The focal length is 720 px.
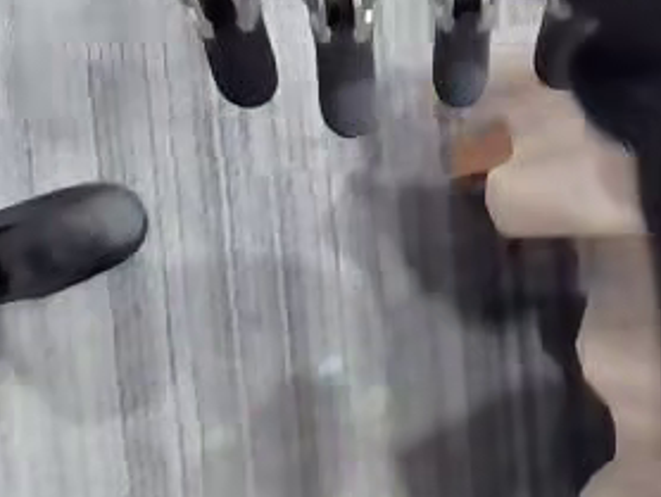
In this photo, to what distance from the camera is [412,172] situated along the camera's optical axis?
63.6cm

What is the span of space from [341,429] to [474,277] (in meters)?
0.181

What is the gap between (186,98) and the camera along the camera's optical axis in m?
0.581

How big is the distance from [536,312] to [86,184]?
0.413 m

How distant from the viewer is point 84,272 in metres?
0.553

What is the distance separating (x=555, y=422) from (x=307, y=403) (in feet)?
0.820

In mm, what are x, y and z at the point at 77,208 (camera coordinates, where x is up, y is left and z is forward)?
(31, 181, 549)

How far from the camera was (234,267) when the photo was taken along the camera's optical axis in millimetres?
596

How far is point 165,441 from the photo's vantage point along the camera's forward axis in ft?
1.917

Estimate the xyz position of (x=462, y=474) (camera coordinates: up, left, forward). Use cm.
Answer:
(-20.5, -12.2, 65.3)

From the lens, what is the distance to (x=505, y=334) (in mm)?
668

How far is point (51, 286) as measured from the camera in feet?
1.789

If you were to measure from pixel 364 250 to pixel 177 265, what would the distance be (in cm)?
15.6

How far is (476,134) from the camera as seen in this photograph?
624mm

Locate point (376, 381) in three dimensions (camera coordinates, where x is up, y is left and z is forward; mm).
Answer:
(-115, -42, 631)

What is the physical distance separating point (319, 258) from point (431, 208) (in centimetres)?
11.3

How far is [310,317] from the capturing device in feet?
2.016

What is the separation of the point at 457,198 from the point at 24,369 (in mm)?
373
